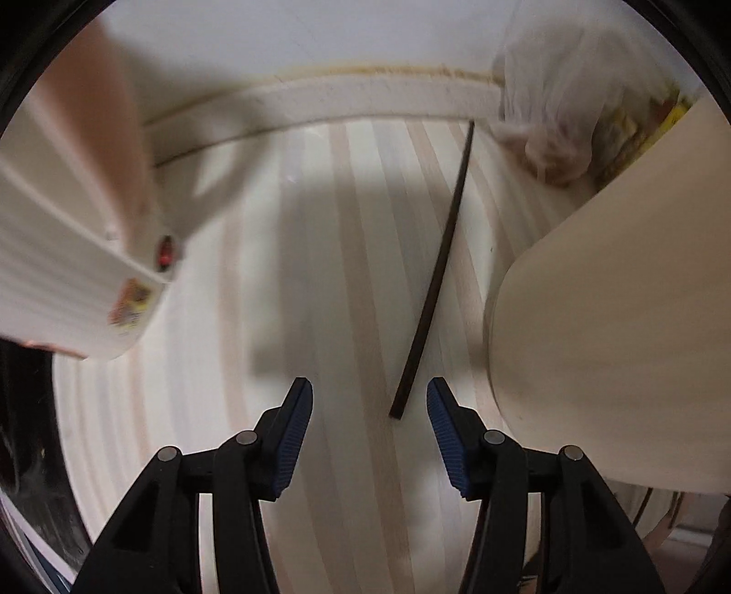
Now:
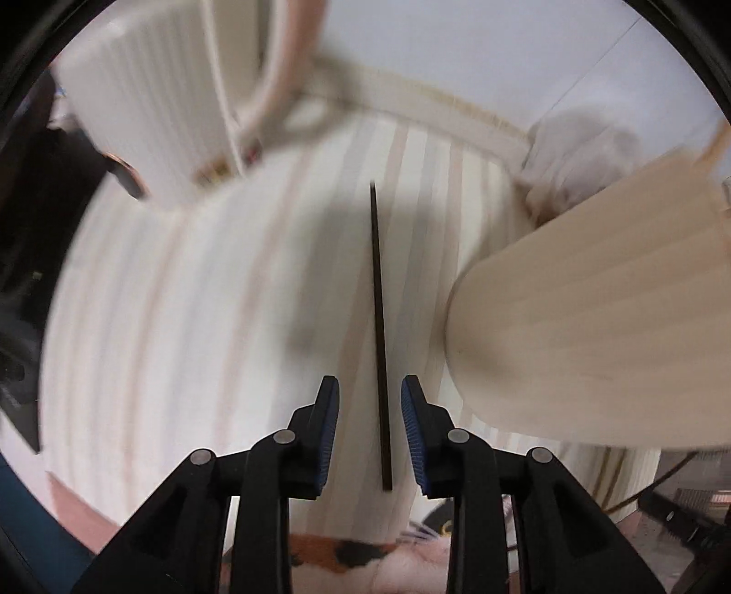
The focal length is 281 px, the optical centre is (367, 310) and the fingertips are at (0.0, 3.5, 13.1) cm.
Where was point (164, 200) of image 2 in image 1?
[107, 352]
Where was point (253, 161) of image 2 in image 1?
[174, 262]
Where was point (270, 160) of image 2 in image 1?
[193, 245]
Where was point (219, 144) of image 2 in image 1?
[118, 274]
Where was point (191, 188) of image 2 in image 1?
[122, 328]
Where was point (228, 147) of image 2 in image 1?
[128, 269]
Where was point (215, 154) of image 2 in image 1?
[121, 287]
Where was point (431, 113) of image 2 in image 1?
[365, 97]
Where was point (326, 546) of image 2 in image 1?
out of view
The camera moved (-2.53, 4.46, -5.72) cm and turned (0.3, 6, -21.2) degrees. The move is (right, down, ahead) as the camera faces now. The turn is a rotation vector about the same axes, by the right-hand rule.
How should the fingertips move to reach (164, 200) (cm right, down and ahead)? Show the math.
Same point in image 1: (107, 352)
Lens distortion: too large to triangulate
Depth ≈ 15.8 cm
Right of the camera ≈ -15.3 cm
Down from the camera ≈ -8.3 cm
From the fingertips = (right, down, depth) − fingertips = (-15.3, -8.3, 15.8) − (0.0, 3.5, 13.1) = (-15.3, -11.8, 2.7) cm
Between the fingers? no
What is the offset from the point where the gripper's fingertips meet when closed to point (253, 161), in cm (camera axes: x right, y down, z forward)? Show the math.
Same point in image 1: (174, 262)
Lens distortion: too large to triangulate
Depth ≈ 18.8 cm
Right of the camera ≈ -9.1 cm
Down from the camera ≈ -11.9 cm
From the fingertips = (right, down, depth) − fingertips = (-9.1, -11.9, 18.8) − (0.0, 3.5, 13.1) = (-9.1, -15.4, 5.7) cm
Between the fingers? no
